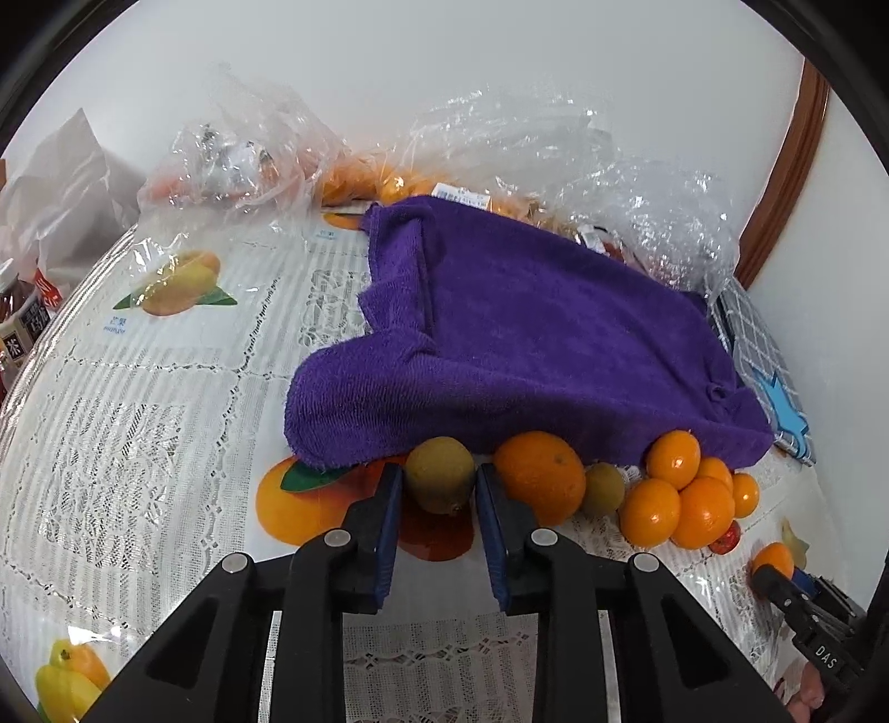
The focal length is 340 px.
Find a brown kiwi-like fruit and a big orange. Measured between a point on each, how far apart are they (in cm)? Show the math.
Brown kiwi-like fruit: at (439, 468), depth: about 11.4 cm
Big orange: at (542, 473), depth: about 11.9 cm
Gap across the image: about 3.8 cm
Depth gap = 11.9 - 11.4 = 0.5 cm
Distance = sqrt(gap across the image^2 + depth gap^2) = sqrt(3.8^2 + 0.5^2) = 3.8 cm
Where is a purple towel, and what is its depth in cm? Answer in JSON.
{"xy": [504, 327], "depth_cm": 21.5}
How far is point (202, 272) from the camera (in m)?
0.18
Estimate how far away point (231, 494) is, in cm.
10.7
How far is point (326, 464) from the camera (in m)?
0.12
